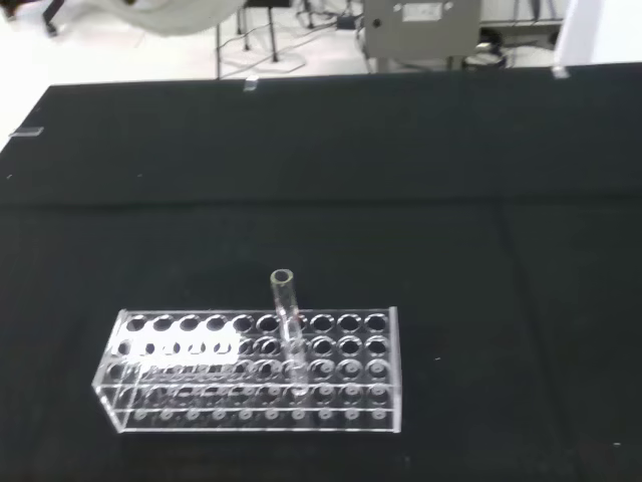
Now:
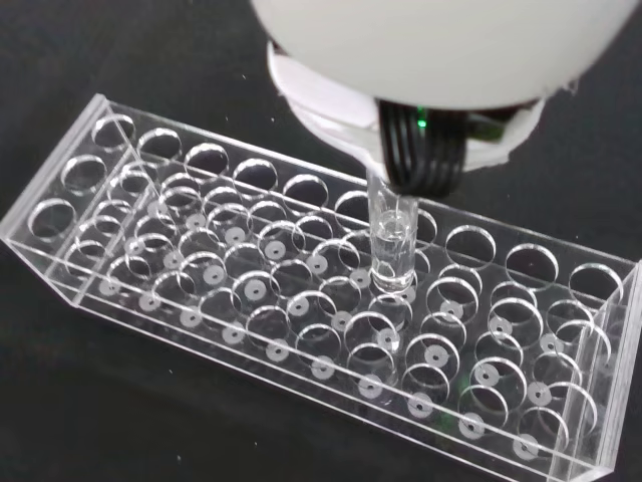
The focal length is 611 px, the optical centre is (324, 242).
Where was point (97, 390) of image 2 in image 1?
[143, 468]
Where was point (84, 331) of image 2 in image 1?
[127, 441]
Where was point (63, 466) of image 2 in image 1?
out of view
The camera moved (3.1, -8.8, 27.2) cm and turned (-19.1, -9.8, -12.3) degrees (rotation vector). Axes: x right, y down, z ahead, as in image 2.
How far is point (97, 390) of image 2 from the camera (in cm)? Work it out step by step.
In image 1: (143, 468)
Lens distortion: small
With the camera's turn undone = (143, 468) rotated by (19.1, 9.8, 12.3) degrees = (240, 223)
Shift in y = 223 - 390 = -167 px
Pixels from centre = 223 - 242 = -19 px
Depth = (focal length · move down - pixels from centre · move ahead) / shift = (611 · (-8.8) - (-19) · 27.2) / (-167) = (-5376.8 - (-516.8)) / (-167) = -4860 / (-167) = 29.1 cm
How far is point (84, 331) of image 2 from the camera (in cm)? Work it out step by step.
In image 1: (127, 441)
Lens distortion: small
With the camera's turn undone = (127, 441) rotated by (19.1, 9.8, 12.3) degrees = (229, 197)
Shift in x = 229 - 84 = 145 px
Pixels from centre = 229 - 324 = -95 px
Depth = (focal length · move right - pixels from centre · move ahead) / shift = (611 · 3.1 - (-95) · 27.2) / 145 = (1894.1 - (-2584)) / 145 = 4478.1 / 145 = 30.9 cm
